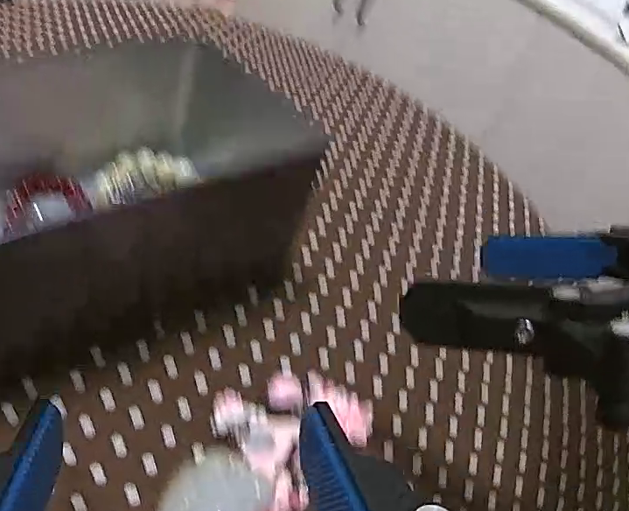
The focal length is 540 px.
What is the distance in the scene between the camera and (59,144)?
208 millimetres

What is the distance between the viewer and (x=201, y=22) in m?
0.403

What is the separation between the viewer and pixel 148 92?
8.78 inches

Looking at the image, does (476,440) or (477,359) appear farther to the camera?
(477,359)

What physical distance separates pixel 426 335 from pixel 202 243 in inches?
3.08

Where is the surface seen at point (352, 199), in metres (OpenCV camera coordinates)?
(0.021, -0.029, 0.283)

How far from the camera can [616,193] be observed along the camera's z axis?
0.783 meters

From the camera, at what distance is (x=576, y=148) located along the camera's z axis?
817 mm

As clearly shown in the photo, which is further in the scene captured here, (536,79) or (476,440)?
(536,79)

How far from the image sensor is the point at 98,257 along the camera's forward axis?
0.140m

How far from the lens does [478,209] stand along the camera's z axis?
32.0 cm

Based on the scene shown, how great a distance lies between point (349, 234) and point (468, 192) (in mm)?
113

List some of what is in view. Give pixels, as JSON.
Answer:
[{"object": "pink bracelet", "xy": [273, 458]}, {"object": "bin", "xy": [94, 205]}]

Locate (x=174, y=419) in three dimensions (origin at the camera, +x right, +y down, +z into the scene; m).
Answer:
(-0.044, 0.054, 0.165)

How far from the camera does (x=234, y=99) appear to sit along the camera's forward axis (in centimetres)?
21.5

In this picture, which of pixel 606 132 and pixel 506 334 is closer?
pixel 506 334

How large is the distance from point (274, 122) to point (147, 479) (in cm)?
13.5

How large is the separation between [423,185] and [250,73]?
149 mm
